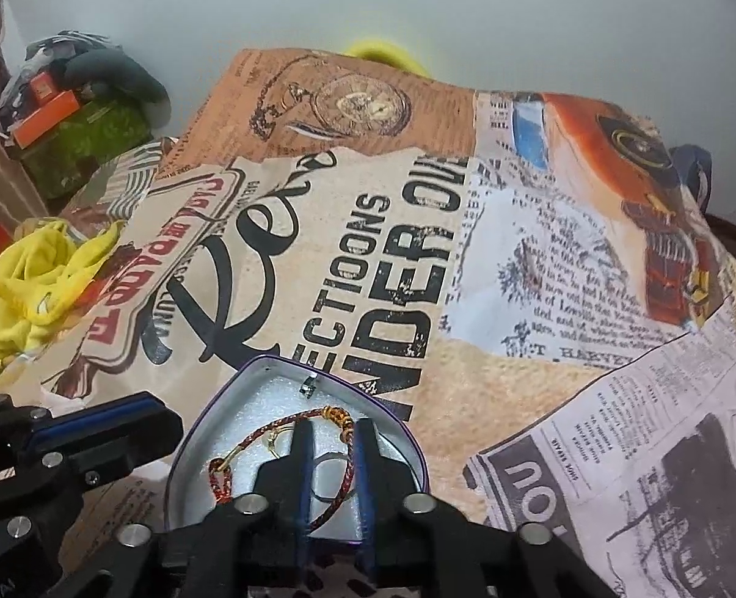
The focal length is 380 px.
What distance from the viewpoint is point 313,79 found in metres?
0.467

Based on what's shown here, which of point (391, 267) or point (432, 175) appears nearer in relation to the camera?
point (391, 267)

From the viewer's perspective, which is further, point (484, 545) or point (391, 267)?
point (391, 267)

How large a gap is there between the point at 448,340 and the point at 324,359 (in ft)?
0.217

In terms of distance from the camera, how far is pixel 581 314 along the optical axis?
0.209 metres

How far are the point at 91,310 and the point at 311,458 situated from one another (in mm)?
293

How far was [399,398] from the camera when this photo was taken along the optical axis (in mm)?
180

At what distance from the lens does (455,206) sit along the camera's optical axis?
10.01 inches

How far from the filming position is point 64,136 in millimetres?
961

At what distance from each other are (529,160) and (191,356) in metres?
0.464

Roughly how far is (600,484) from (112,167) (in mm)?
1211

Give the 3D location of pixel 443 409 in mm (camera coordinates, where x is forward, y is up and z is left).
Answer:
(171, -51, -36)

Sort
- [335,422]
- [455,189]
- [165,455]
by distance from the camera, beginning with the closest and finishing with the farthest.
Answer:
[165,455] < [335,422] < [455,189]

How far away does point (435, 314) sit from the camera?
0.657 feet

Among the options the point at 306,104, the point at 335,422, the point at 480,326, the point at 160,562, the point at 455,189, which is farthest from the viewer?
the point at 306,104

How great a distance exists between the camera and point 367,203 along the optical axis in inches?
10.18

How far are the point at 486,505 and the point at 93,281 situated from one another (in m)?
0.425

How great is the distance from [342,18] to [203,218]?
111.5 centimetres

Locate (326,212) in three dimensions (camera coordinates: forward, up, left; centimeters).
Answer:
(25.9, 6.1, 2.8)

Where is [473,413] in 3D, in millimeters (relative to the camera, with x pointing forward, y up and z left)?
(168, -53, -51)

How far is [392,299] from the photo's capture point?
0.709 feet

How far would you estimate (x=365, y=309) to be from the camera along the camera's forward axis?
0.706ft

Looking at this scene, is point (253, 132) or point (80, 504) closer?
point (80, 504)
